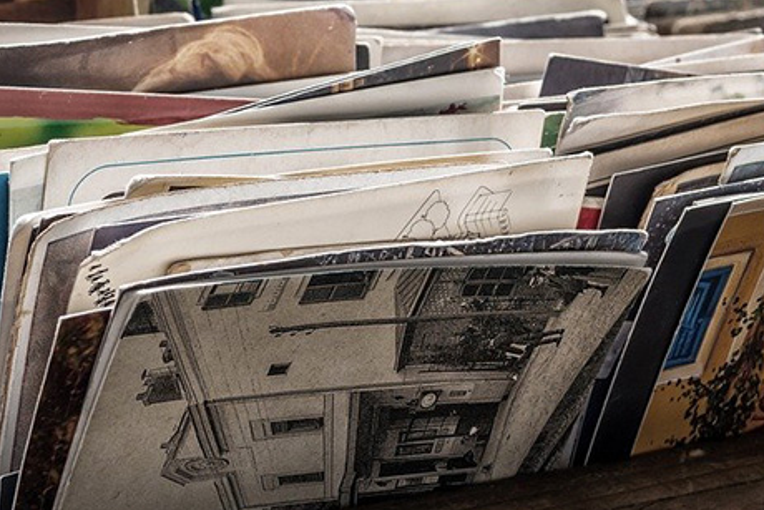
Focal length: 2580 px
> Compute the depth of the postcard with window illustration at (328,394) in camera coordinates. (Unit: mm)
620 millimetres
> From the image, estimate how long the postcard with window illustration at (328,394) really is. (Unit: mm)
143 millimetres
